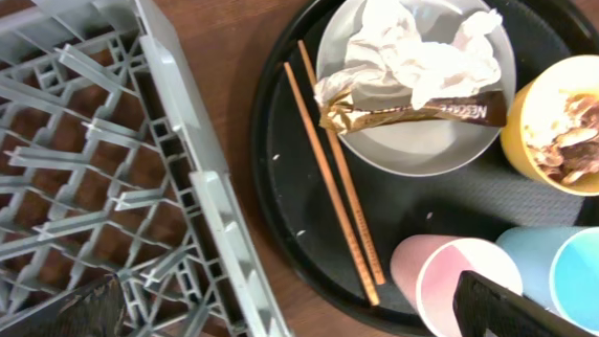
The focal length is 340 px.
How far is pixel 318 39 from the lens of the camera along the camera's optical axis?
1.064ft

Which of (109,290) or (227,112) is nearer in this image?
(109,290)

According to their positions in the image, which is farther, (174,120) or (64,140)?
(64,140)

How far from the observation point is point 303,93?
1.058 feet

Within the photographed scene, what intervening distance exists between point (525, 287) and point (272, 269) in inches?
8.25

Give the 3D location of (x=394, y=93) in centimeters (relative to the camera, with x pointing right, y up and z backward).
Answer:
(8.1, 6.4, -29.4)

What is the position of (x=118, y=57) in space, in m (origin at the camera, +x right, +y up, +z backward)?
(-0.164, 0.101, -0.304)

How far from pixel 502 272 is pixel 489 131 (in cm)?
13.7

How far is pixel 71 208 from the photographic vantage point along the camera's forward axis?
0.954 feet

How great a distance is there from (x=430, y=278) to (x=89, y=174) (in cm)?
31.0

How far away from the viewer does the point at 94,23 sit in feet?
0.931

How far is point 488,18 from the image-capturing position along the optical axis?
310 mm

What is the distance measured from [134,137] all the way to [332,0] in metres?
0.219

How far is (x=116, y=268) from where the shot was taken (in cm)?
29.6

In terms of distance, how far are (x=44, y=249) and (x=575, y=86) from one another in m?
0.507

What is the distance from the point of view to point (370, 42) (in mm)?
324

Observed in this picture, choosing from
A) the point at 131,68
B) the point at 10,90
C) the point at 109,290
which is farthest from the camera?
the point at 131,68

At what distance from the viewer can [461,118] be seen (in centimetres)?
30.1

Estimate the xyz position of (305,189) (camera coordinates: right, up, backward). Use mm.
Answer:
(5, -20, -320)

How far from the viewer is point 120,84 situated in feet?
0.975

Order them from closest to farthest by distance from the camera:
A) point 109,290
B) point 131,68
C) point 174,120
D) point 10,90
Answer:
point 109,290 < point 174,120 < point 10,90 < point 131,68

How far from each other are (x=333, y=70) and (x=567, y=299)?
280mm

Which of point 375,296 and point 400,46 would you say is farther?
point 375,296
